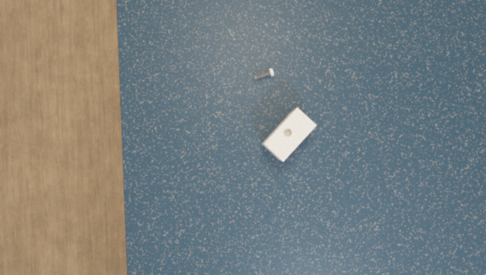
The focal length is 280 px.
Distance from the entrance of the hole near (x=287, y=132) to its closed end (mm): 7
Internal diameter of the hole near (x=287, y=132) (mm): 11
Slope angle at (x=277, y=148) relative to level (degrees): 0
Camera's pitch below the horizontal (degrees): 89
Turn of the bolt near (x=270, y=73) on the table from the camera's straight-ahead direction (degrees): 72
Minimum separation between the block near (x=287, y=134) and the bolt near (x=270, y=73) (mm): 57
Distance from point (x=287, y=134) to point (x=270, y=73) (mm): 95
